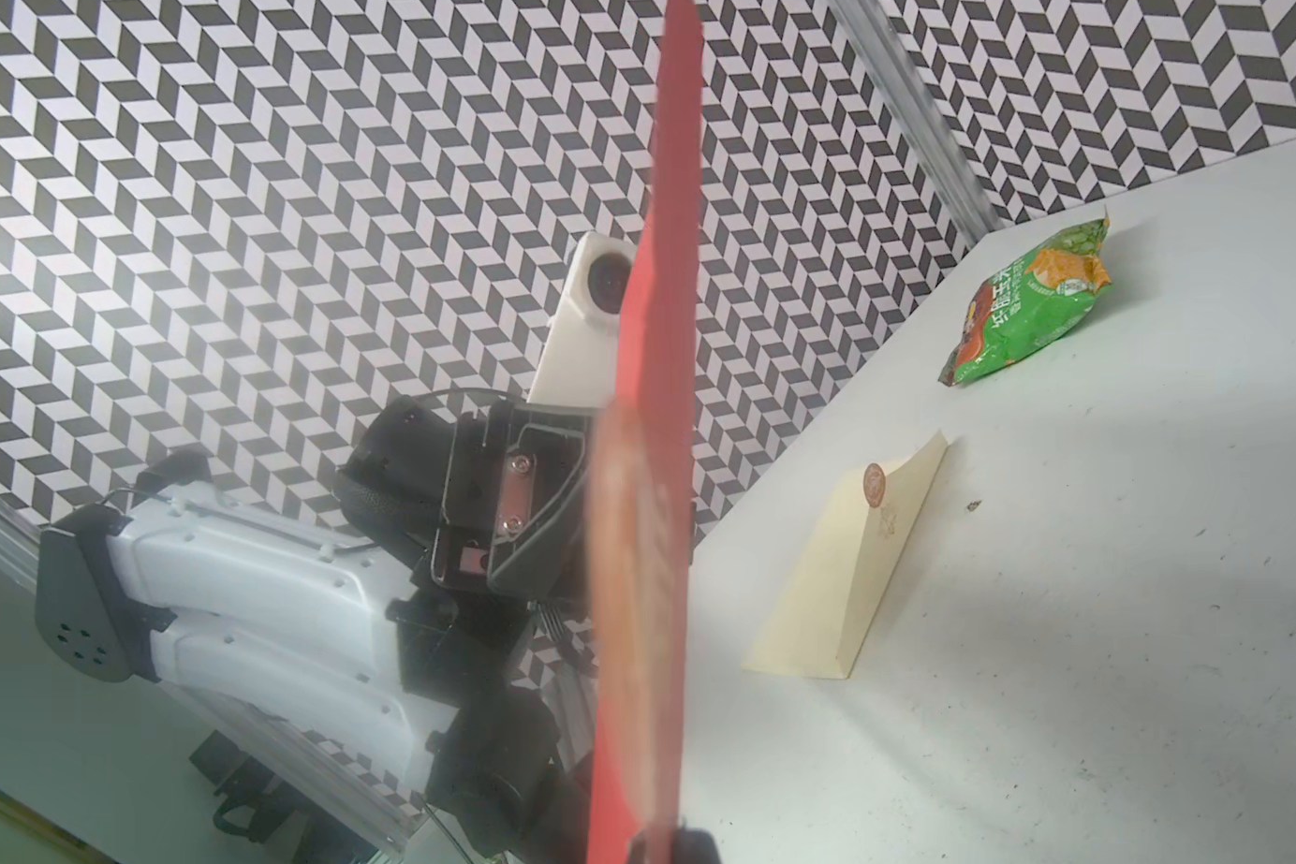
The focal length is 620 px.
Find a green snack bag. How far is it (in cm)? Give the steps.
Position in the image: (1043, 291)
Opposite edges: (1003, 268), (1051, 341)
Span in pixels = sqrt((1051 - 1003)**2 + (341 - 268)**2) = 87 px
True span ~ 6.9 cm
Depth = focal length * true span / span in pixels = 620 * 6.9 / 87 = 49.2 cm
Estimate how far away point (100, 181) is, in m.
0.543
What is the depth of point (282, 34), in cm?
55.9
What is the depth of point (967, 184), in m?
0.741
